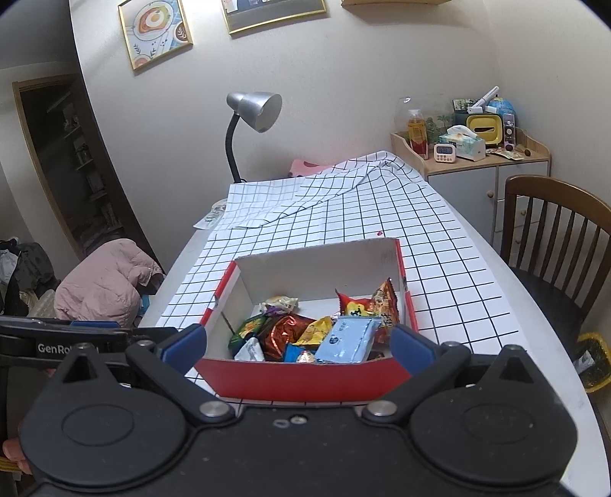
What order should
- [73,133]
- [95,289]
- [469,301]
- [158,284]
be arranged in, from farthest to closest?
[73,133], [158,284], [95,289], [469,301]

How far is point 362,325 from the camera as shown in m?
0.34

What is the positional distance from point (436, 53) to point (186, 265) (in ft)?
4.05

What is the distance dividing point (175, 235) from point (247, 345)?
1108mm

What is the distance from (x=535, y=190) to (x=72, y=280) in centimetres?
174.3

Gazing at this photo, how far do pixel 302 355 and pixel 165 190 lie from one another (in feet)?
3.71

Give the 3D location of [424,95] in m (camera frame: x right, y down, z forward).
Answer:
(0.510, -0.676, 0.947)

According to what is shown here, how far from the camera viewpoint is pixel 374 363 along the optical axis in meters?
0.26

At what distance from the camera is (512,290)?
0.39m

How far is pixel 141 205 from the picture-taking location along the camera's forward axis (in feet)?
4.04

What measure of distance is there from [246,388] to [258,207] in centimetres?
70.3

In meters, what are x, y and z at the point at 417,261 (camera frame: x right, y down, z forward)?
(0.228, 0.003, 0.524)

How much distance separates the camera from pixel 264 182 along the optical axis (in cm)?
102.0

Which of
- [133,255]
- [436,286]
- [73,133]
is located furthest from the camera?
[73,133]

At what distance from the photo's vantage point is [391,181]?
33.22 inches

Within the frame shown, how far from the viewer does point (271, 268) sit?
0.48 m

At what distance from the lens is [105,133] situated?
1.02 meters

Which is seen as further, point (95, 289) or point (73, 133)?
point (73, 133)

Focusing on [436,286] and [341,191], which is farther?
[341,191]

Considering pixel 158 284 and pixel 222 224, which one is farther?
pixel 158 284

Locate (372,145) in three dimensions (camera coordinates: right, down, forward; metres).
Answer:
(0.296, -0.471, 1.085)

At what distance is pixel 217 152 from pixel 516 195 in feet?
3.75

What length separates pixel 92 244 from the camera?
2775 millimetres
